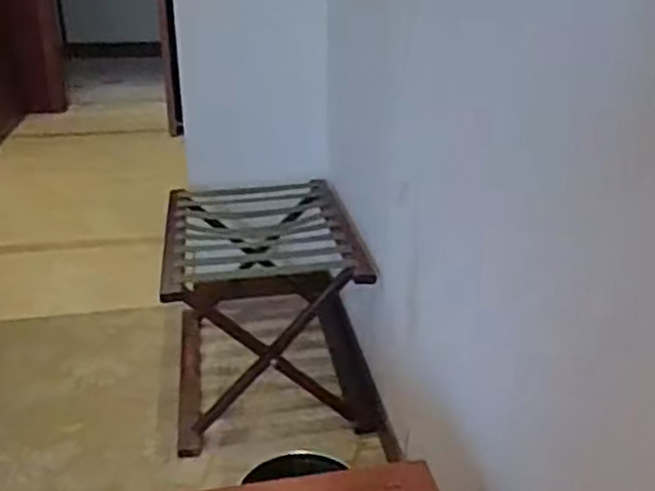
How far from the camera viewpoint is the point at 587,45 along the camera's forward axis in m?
1.066

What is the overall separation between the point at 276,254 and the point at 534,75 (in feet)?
3.948

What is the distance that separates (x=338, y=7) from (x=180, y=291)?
92.1cm

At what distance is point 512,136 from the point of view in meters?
1.204

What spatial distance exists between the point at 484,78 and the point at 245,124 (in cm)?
103.5

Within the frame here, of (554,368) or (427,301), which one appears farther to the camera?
(427,301)

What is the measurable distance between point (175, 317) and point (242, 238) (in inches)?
12.53

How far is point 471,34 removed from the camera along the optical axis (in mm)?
1210

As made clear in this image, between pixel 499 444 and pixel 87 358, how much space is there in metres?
1.252

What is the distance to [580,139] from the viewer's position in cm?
109.4

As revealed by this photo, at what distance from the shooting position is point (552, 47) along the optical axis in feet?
3.662

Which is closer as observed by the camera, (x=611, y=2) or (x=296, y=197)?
(x=611, y=2)

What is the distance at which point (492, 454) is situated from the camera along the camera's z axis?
1.134m

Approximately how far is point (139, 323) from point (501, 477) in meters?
1.356

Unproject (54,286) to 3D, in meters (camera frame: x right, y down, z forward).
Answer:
(-0.943, 0.143, 2.614)

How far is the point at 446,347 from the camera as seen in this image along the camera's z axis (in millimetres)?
1283

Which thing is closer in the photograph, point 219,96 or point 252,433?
point 252,433

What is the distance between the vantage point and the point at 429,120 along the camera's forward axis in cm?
131.1

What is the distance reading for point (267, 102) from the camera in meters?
2.116

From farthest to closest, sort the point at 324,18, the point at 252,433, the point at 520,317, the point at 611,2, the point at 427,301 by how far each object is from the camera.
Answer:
1. the point at 324,18
2. the point at 252,433
3. the point at 427,301
4. the point at 520,317
5. the point at 611,2

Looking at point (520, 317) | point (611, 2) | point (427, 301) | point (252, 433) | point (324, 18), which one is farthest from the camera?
point (324, 18)

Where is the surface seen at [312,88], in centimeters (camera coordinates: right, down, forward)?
(-4.1, -45.0, 212.0)

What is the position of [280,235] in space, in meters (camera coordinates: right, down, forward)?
(-0.138, -0.030, 2.211)
